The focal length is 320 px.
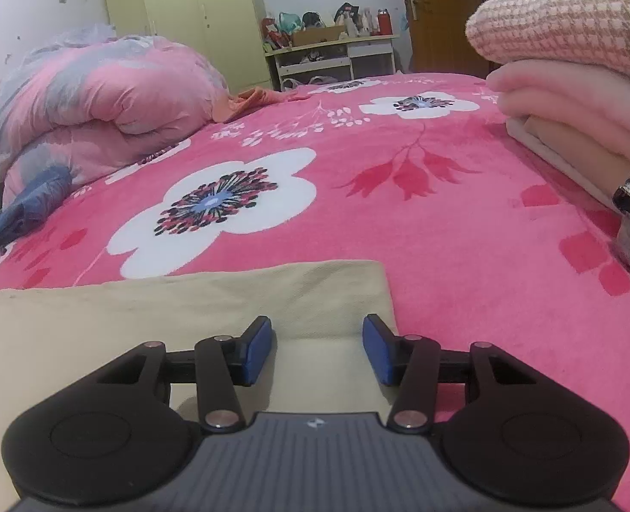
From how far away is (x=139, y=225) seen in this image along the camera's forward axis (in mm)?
345

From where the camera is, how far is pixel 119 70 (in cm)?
52.9

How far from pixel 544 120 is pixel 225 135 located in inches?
22.16

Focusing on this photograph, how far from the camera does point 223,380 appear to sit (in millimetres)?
73

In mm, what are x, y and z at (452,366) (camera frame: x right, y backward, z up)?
(41, -85, -33)

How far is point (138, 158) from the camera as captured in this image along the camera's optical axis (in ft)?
2.100

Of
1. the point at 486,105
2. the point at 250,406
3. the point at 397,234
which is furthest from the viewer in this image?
the point at 486,105

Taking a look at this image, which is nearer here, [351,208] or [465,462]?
[465,462]

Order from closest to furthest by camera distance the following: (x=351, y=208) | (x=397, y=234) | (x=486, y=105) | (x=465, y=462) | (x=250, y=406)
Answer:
(x=465, y=462)
(x=250, y=406)
(x=397, y=234)
(x=351, y=208)
(x=486, y=105)

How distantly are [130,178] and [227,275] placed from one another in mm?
485

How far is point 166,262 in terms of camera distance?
0.257 meters

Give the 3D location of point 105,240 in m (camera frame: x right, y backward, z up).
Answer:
(-0.261, -0.337, 0.018)

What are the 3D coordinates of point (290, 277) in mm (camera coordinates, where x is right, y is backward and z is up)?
(-13, -167, -11)

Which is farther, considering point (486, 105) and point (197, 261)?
point (486, 105)

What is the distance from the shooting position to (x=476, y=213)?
0.758 feet

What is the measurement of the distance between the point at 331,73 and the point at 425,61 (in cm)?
66.5

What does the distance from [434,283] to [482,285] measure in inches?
1.16

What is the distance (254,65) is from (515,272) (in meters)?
2.138

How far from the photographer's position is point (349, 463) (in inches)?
1.83

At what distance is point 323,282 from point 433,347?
79 mm

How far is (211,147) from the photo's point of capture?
536 mm

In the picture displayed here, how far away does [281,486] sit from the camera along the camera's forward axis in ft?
0.135

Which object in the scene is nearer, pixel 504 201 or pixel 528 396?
pixel 528 396
